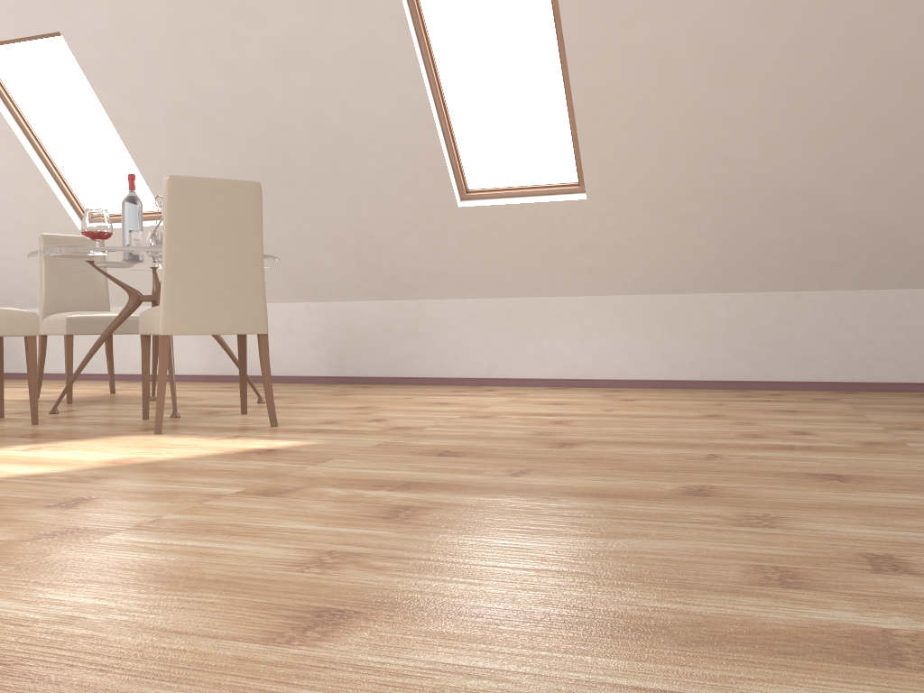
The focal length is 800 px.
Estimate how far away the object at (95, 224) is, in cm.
364.3
